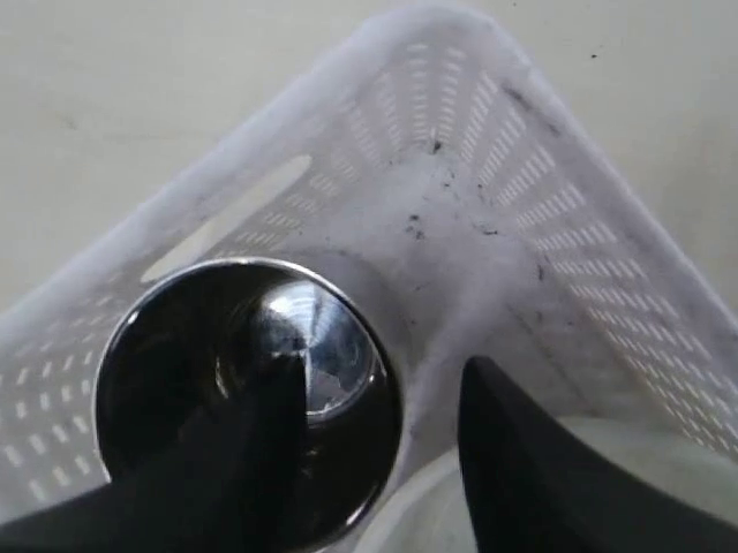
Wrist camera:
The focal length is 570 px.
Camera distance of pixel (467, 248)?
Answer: About 0.190 m.
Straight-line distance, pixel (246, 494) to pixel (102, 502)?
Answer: About 0.018 m.
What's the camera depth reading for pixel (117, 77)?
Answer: About 0.211 m.
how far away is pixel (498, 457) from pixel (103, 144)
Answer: About 0.185 m.
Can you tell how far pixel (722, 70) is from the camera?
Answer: About 0.191 m.
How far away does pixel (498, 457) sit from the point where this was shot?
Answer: About 0.089 m.
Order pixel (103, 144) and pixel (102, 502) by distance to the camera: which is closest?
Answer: Pixel (102, 502).
